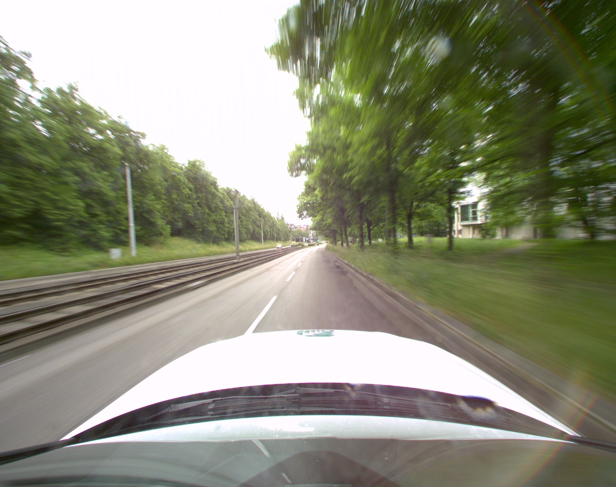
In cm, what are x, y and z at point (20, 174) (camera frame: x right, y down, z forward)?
(-2101, -477, 1659)

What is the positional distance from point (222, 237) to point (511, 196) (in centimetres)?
4750

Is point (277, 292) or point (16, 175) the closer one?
point (277, 292)

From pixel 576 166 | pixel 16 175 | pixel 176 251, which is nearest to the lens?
pixel 576 166

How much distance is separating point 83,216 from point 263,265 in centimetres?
1888

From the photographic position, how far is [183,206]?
39800 mm

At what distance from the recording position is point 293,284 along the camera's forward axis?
875 centimetres

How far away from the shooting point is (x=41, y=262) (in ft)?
55.5

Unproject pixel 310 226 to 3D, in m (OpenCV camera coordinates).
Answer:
(-0.34, -3.18, 47.75)

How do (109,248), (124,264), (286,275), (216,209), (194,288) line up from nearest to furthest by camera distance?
(194,288) → (286,275) → (124,264) → (109,248) → (216,209)

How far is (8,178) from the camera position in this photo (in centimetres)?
1607

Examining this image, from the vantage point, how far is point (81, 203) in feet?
66.0

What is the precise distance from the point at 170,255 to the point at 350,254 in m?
26.2

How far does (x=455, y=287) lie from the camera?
4.58m

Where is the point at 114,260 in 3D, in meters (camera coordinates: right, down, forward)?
(-18.56, 1.65, 21.65)

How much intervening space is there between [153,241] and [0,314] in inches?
1130

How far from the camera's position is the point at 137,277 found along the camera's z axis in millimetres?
11220

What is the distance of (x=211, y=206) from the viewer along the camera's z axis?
164 feet

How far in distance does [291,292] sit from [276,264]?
35.0ft

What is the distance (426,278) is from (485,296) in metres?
2.55

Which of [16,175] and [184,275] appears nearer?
[184,275]

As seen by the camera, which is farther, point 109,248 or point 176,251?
point 176,251

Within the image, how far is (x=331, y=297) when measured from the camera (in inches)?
258
